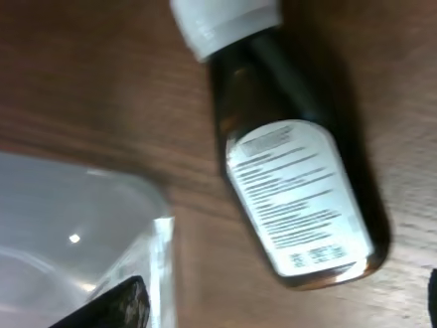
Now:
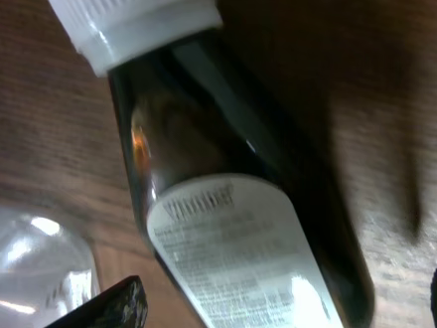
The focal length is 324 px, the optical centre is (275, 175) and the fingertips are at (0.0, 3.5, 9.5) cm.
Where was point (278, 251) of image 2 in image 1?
[321, 176]
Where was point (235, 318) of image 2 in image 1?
[287, 234]
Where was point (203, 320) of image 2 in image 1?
[260, 239]
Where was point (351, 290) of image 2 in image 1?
[372, 213]
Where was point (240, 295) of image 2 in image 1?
[291, 214]
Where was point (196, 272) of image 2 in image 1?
[260, 195]
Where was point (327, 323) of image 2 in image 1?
[355, 237]
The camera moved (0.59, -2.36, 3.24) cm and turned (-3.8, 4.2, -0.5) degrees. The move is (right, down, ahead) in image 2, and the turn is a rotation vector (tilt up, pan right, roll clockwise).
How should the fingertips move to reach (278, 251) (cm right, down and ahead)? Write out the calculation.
Same point in image 1: (321, 176)
Lens distortion: small
Corrected for the turn = (321, 176) rotated by (3.8, -4.2, 0.5) degrees = (297, 155)
Parallax in y = 155 - 251 = -96 px
Pixels from centre = 155 - 175 = -20 px
Depth = (focal length · move down - pixels from centre · move ahead) / parallax = (324 · (-2.36) - (-20) · 3.24) / (-96) = (-764.64 - (-64.8)) / (-96) = -699.84 / (-96) = 7.3 cm
Right of the camera = (x - centre x) · depth / focal length = (278 - 275) · 7.3 / 324 = 0.1 cm
Down from the camera = (y - centre y) · depth / focal length = (251 - 175) · 7.3 / 324 = 1.7 cm
From the fingertips = (right, down, depth) - fingertips = (0.1, 1.7, 7.3) - (0.0, 3.5, 9.5) = (0.1, -1.8, -2.2) cm
Between the fingers? no
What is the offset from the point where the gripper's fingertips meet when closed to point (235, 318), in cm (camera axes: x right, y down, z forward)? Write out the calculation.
Same point in image 1: (287, 234)
Lens distortion: small
Corrected for the turn = (287, 234) rotated by (3.8, -4.2, 0.5) degrees = (263, 212)
Parallax in y = 212 - 318 = -106 px
Pixels from centre = 212 - 175 = 37 px
Depth = (focal length · move down - pixels from centre · move ahead) / parallax = (324 · (-2.36) - 37 · 3.24) / (-106) = (-764.64 - 119.88) / (-106) = -884.52 / (-106) = 8.3 cm
Right of the camera = (x - centre x) · depth / focal length = (235 - 275) · 8.3 / 324 = -1.0 cm
Down from the camera = (y - centre y) · depth / focal length = (318 - 175) · 8.3 / 324 = 3.7 cm
From the fingertips = (right, down, depth) - fingertips = (-1.0, 3.7, 8.3) - (0.0, 3.5, 9.5) = (-1.0, 0.2, -1.2) cm
Between the fingers? yes
